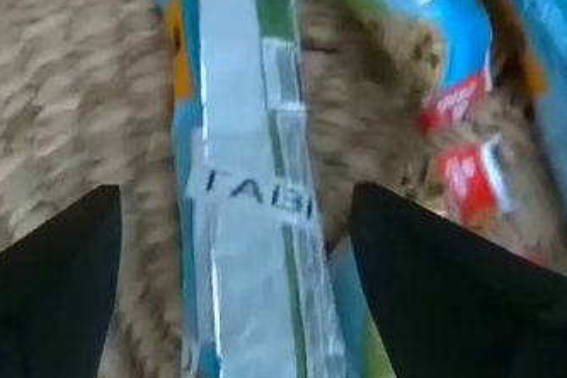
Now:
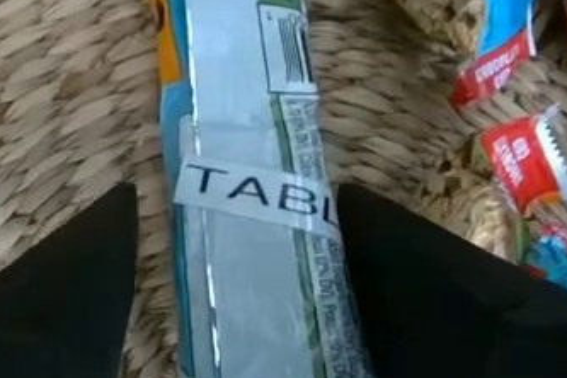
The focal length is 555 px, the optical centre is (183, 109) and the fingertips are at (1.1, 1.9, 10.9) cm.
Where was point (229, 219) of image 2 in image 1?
[230, 213]
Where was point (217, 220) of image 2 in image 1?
[219, 214]
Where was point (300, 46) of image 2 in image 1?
[294, 73]
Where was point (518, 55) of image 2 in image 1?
[475, 91]
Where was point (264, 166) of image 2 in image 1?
[260, 170]
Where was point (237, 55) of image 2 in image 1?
[241, 77]
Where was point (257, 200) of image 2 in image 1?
[254, 198]
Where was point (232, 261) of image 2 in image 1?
[230, 248]
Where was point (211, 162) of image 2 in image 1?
[216, 165]
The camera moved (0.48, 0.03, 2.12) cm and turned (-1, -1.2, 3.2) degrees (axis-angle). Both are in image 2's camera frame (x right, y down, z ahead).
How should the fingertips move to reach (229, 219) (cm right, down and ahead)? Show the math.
In image 1: (230, 213)
Lens distortion: small
With the camera's turn undone = (230, 213) rotated by (1, 1.2, -3.2) degrees = (247, 200)
Parallax in y = 200 - 219 = -19 px
Pixels from centre = 200 - 109 = 91 px
Depth = (focal length · move down - pixels from centre · move ahead) / parallax = (555 · 0.03 - 91 · 2.12) / (-19) = (16.65 - 192.92) / (-19) = -176.27 / (-19) = 9.3 cm
Right of the camera = (x - centre x) · depth / focal length = (229 - 183) · 9.3 / 555 = 0.8 cm
Down from the camera = (y - centre y) · depth / focal length = (219 - 109) · 9.3 / 555 = 1.8 cm
Offset = (right, down, depth) - fingertips = (0.8, 1.8, 9.3) - (1.1, 1.9, 10.9) = (-0.3, -0.1, -1.6) cm
Between the fingers? yes
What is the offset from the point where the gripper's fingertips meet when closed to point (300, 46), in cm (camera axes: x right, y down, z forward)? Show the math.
In image 1: (294, 73)
Lens distortion: small
With the camera's turn undone = (294, 73) rotated by (1, 1.2, -3.2) degrees = (304, 57)
Parallax in y = 57 - 46 = 11 px
Pixels from centre = 57 - 109 = -52 px
Depth = (focal length · move down - pixels from centre · move ahead) / parallax = (555 · 0.03 - (-52) · 2.12) / 11 = (16.65 - (-110.24)) / 11 = 126.89 / 11 = 11.5 cm
Right of the camera = (x - centre x) · depth / focal length = (300 - 183) · 11.5 / 555 = 2.4 cm
Down from the camera = (y - centre y) · depth / focal length = (46 - 109) · 11.5 / 555 = -1.3 cm
Offset = (right, down, depth) - fingertips = (2.4, -1.3, 11.5) - (1.1, 1.9, 10.9) = (1.3, -3.2, 0.6) cm
Between the fingers? no
